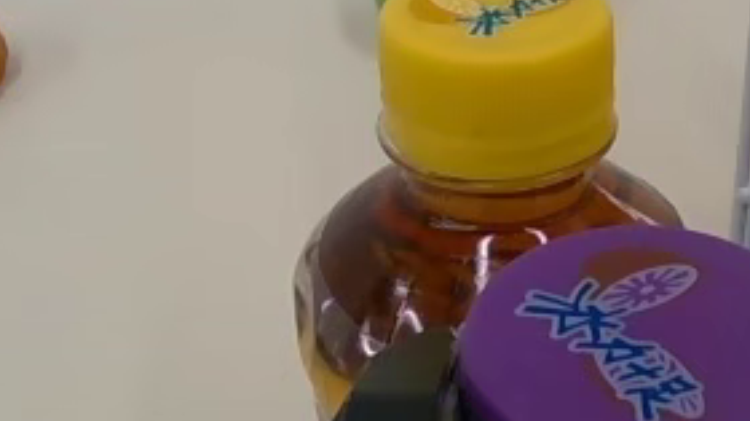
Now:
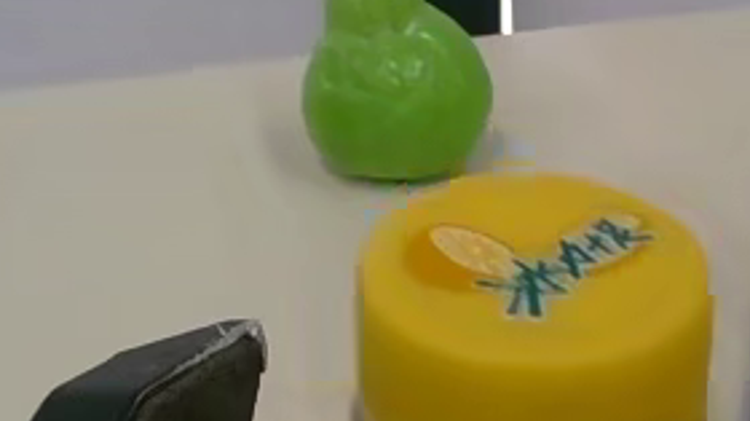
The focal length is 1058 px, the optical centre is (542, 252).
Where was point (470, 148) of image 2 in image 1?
hidden
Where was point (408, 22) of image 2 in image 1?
out of view
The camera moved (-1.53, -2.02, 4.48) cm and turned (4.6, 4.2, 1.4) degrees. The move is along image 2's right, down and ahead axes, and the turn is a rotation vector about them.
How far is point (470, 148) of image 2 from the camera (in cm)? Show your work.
Match in image 1: hidden, so can't triangulate
Depth ~ 42.5 cm
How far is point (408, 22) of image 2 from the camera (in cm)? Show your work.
Match in image 1: out of view, so can't triangulate
Depth ~ 40.5 cm
